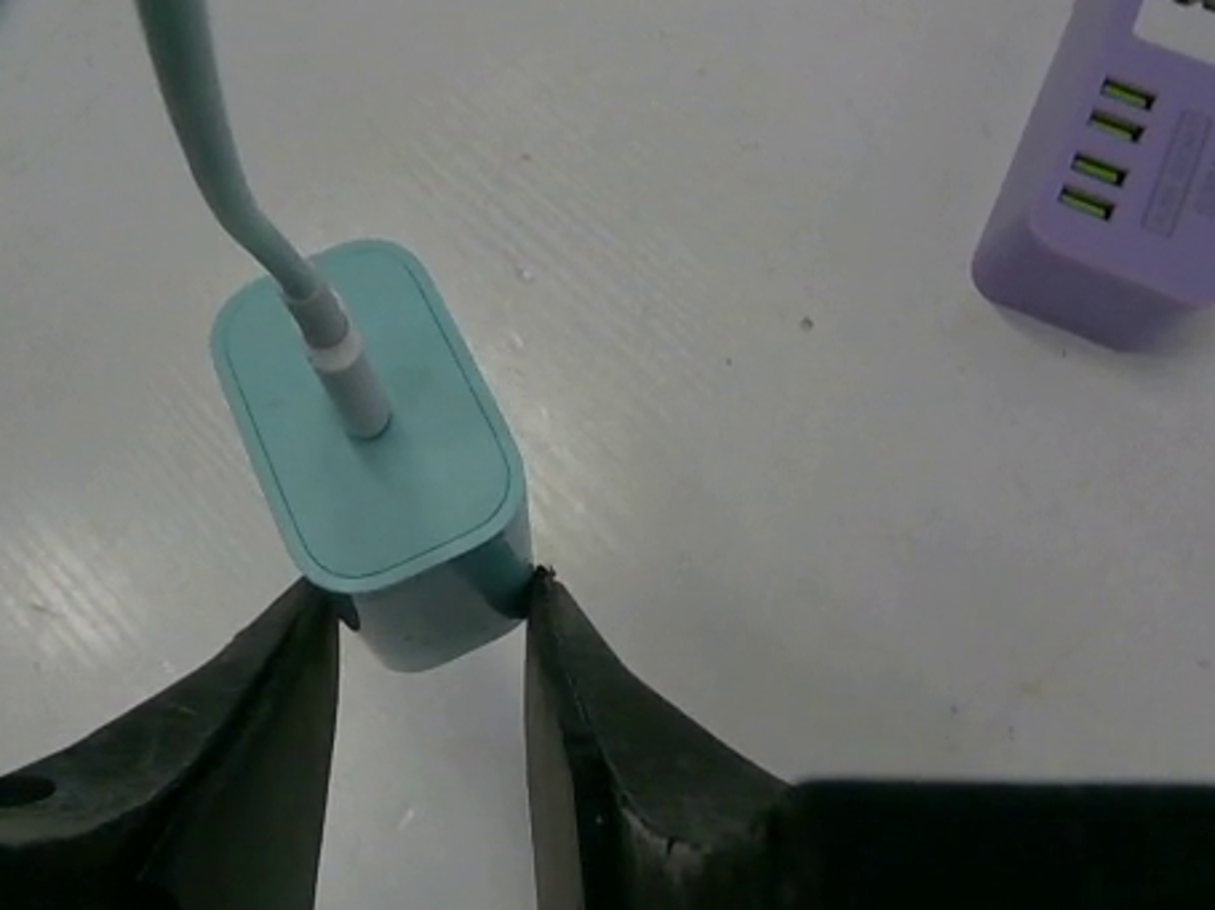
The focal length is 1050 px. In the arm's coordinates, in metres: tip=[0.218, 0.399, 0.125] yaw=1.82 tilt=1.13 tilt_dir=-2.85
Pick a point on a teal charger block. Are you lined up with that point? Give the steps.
Teal charger block: pixel (401, 521)
Going straight down, the gripper lands at: (429, 605)
Offset right in the picture ≈ 0.000 m
Offset up in the picture ≈ 0.006 m
Picture right, in the arm's axes = (cos(yaw), sin(yaw)) = (cos(1.82), sin(1.82)) = (-0.247, 0.969)
Picture up, in the arm's axes = (-sin(yaw), cos(yaw)) = (-0.969, -0.247)
Move = offset right · picture right + offset up · picture up = 0.000 · (-0.247, 0.969) + 0.006 · (-0.969, -0.247) = (-0.006, -0.001) m
Goal = tip + move = (0.218, 0.399) + (-0.006, -0.001) = (0.212, 0.398) m
Distance to move = √((-0.006)² + (-0.001)²) = 0.006 m
Lined up (within 0.02 m)? 0.006 < 0.02, so yes
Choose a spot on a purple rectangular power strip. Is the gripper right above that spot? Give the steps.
Purple rectangular power strip: pixel (1120, 233)
Going straight down, the gripper lands at: (429, 605)
Offset right in the picture ≈ 0.150 m
Offset up in the picture ≈ 0.097 m
Picture right, in the arm's axes = (cos(yaw), sin(yaw)) = (cos(1.82), sin(1.82)) = (-0.247, 0.969)
Picture up, in the arm's axes = (-sin(yaw), cos(yaw)) = (-0.969, -0.247)
Move = offset right · picture right + offset up · picture up = 0.150 · (-0.247, 0.969) + 0.097 · (-0.969, -0.247) = (-0.131, 0.121) m
Goal = tip + move = (0.218, 0.399) + (-0.131, 0.121) = (0.087, 0.520) m
Distance to move = √((-0.131)² + 0.121²) = 0.178 m
Lined up (within 0.02 m)? 0.178 ≥ 0.02, so no
